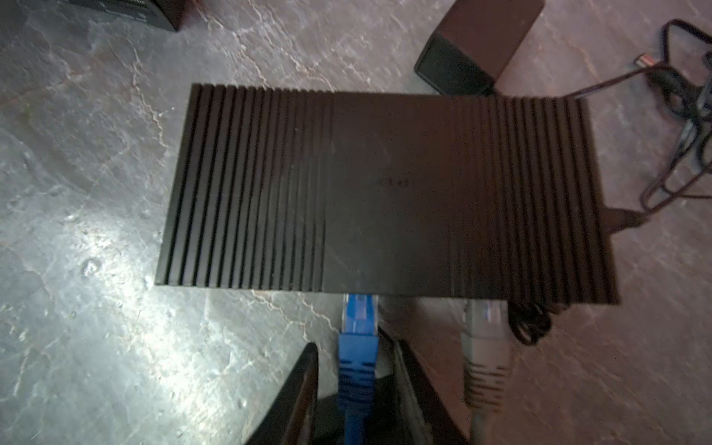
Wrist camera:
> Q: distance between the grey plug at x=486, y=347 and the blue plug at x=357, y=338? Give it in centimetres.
4.3 centimetres
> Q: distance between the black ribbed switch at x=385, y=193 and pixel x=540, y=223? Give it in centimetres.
5.1 centimetres
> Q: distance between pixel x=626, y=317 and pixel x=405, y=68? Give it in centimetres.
17.0 centimetres
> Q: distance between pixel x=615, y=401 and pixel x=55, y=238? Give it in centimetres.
26.8 centimetres
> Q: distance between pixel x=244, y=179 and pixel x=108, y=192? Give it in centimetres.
7.1 centimetres
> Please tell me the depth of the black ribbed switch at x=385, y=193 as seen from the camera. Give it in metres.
0.088 metres
